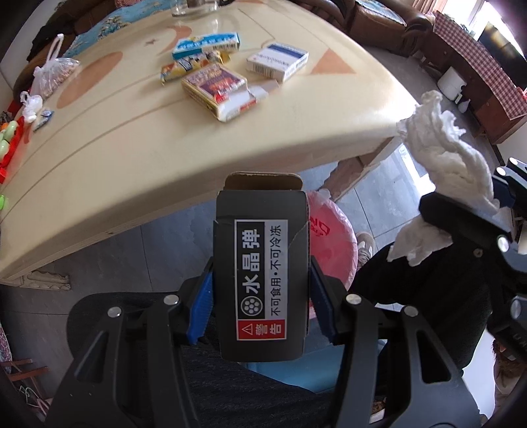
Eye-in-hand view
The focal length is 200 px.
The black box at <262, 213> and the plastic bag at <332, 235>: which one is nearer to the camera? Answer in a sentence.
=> In the comparison between the black box at <262, 213> and the plastic bag at <332, 235>, the closer to the camera is the black box.
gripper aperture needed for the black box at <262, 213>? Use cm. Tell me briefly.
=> Width-wise, the black box at <262, 213> comes in at 5.0 cm.
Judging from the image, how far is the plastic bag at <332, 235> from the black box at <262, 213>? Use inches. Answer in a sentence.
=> A string stretched from the plastic bag at <332, 235> to the black box at <262, 213> would measure 14.7 in.
